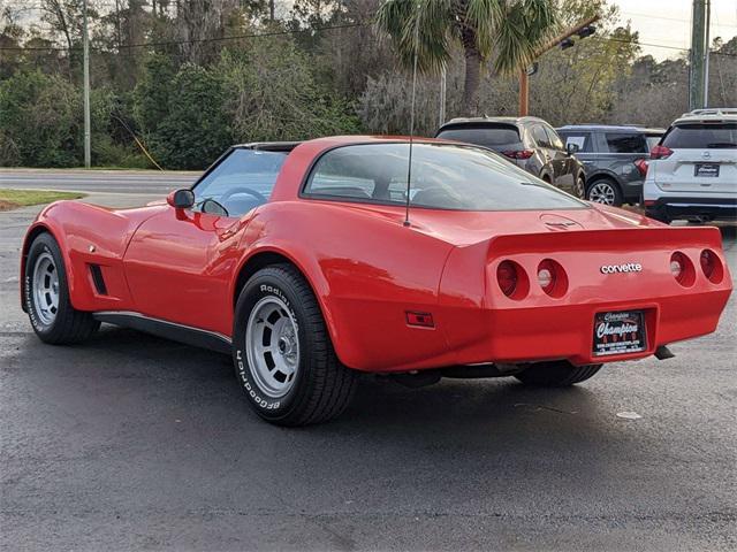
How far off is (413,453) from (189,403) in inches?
56.4

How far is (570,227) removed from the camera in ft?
14.0

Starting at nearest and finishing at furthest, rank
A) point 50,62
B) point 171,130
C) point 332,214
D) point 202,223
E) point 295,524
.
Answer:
point 295,524 < point 332,214 < point 202,223 < point 171,130 < point 50,62

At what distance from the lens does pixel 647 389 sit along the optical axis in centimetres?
535

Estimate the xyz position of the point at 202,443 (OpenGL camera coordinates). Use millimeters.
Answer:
(-778, -783, -4305)

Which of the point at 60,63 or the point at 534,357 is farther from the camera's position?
the point at 60,63

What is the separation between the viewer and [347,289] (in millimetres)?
4121

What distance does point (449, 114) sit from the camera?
136ft

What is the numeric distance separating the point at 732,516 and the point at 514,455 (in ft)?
3.22

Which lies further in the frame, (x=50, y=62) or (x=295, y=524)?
(x=50, y=62)

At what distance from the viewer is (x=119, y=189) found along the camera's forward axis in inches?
1017

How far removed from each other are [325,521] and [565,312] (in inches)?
51.2

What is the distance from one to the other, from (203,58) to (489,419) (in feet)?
151

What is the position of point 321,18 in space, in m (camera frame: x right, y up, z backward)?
(-2.69, 14.85, -53.12)

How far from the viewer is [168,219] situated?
545cm

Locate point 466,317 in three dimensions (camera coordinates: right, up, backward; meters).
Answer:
(0.40, -0.17, -3.71)

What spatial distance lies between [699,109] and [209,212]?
46.6ft

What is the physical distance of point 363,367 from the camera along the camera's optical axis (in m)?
4.15

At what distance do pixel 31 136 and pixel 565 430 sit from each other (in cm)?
4504

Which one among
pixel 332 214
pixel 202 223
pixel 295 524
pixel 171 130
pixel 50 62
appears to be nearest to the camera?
pixel 295 524

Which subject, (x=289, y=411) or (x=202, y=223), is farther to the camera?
(x=202, y=223)

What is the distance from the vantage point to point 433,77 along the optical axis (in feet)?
71.4

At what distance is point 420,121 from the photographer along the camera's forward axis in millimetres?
40938
